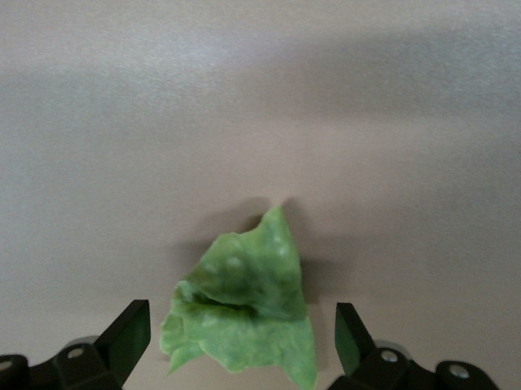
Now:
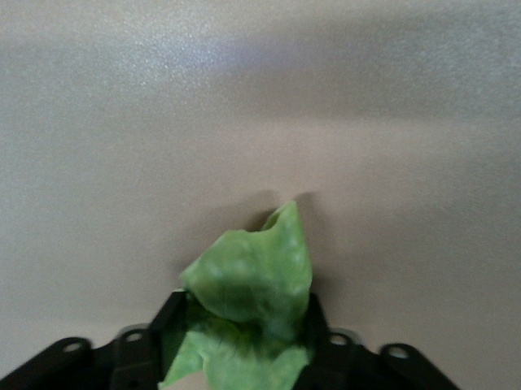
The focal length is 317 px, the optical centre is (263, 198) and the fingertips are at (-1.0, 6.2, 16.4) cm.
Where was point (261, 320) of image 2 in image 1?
[256, 302]
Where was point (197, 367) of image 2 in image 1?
[198, 352]
